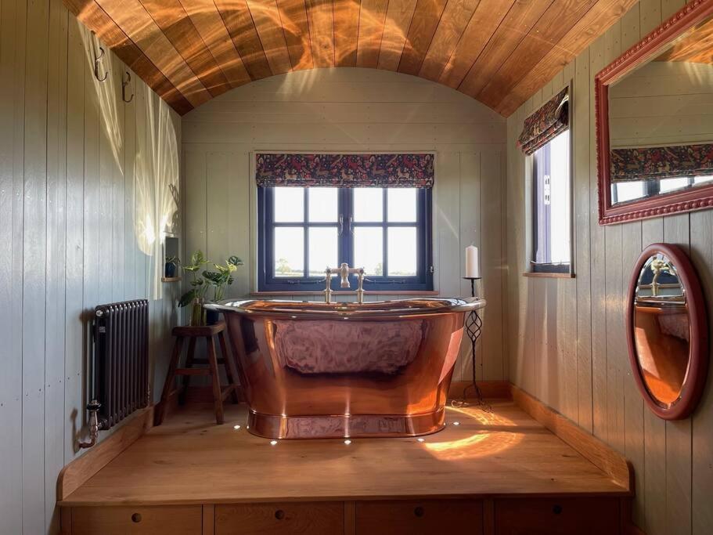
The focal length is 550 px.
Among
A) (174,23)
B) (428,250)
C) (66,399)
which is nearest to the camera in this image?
(66,399)

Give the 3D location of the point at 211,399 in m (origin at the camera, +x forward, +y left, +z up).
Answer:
(3.68, 0.96, -0.87)

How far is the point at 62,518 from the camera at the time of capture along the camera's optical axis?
207 centimetres

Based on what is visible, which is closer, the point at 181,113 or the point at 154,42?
the point at 154,42

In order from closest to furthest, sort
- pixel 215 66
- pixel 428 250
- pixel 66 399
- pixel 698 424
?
pixel 698 424 → pixel 66 399 → pixel 215 66 → pixel 428 250

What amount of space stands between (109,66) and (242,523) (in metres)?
2.09

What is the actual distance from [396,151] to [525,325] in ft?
4.72

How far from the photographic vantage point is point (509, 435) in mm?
2902

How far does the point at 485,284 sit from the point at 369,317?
4.73 feet

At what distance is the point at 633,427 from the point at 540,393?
41.9 inches

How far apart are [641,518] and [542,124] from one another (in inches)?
77.6

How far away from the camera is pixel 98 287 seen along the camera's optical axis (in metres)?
2.41

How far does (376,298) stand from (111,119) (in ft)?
6.51

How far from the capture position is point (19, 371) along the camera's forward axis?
179cm

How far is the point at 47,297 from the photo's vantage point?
6.47 ft

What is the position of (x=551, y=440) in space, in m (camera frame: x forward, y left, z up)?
(2.80, -0.98, -0.87)

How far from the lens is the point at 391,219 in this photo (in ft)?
12.8

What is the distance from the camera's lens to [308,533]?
2100 mm

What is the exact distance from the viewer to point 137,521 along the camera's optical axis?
6.82 feet

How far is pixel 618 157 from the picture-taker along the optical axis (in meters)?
2.23

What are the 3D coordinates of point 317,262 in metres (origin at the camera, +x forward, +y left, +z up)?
(3.88, 0.27, 0.04)

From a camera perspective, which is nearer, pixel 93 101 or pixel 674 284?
pixel 674 284

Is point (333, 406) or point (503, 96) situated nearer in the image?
point (333, 406)
